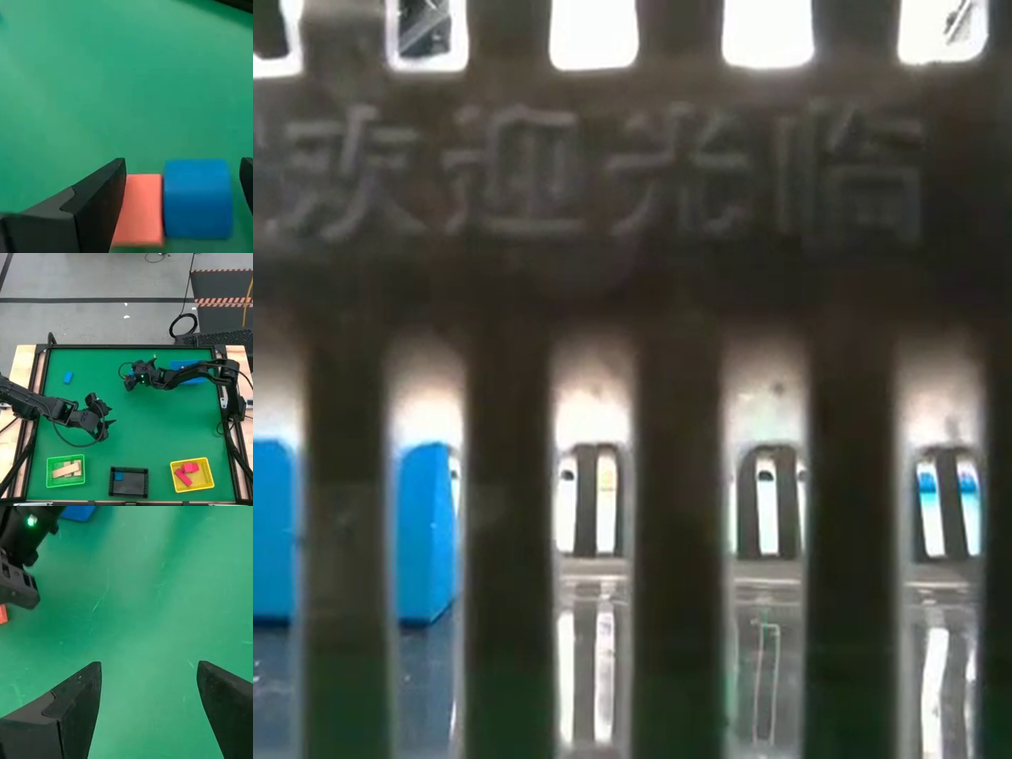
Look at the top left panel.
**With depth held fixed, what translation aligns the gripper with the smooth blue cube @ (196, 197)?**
The offset is 0.005 m right and 0.005 m down.

